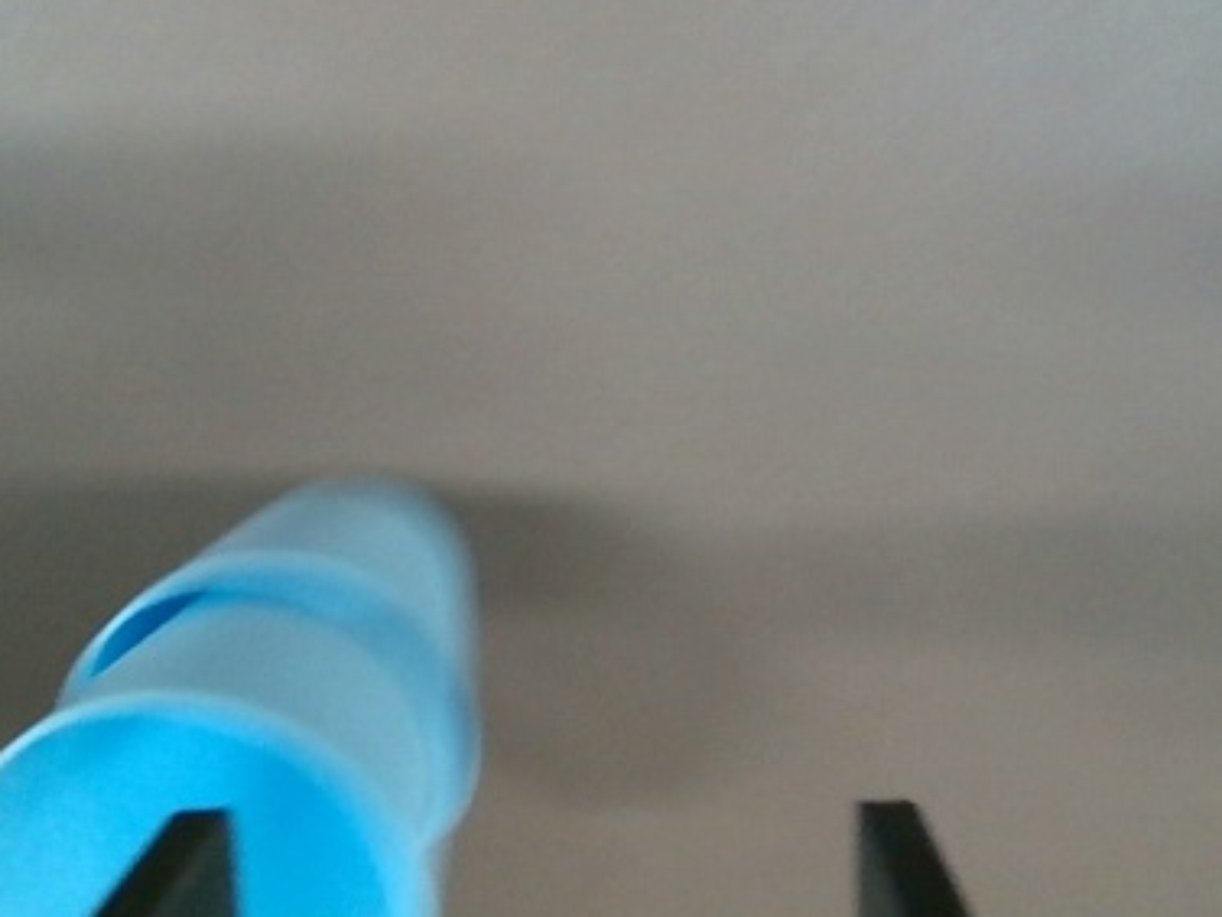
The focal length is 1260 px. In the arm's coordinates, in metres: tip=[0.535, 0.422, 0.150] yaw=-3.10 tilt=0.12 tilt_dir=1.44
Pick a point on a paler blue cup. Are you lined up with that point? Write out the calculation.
Paler blue cup: pixel (284, 684)
Going straight down, the gripper lands at: (597, 485)
Gap right in the image ≈ -0.042 m
Gap up in the image ≈ 0.008 m (measured in the arm's xy plane; from this camera angle, the point appears below the landing spot)
Image right, in the arm's axes = (cos(yaw), sin(yaw)) = (cos(-3.10), sin(-3.10)) = (-0.999, -0.042)
Image up, in the arm's axes = (-sin(yaw), cos(yaw)) = (0.042, -0.999)
Move = gap right × image right + gap up × image up = -0.042 × (-0.999, -0.042) + 0.008 × (0.042, -0.999) = (0.042, -0.006) m
Goal = tip + move = (0.535, 0.422) + (0.042, -0.006) = (0.577, 0.416) m
Length of the move = √(0.042² + (-0.006)²) = 0.042 m
Lined up (within 0.02 m)? 0.042 ≥ 0.02, so no
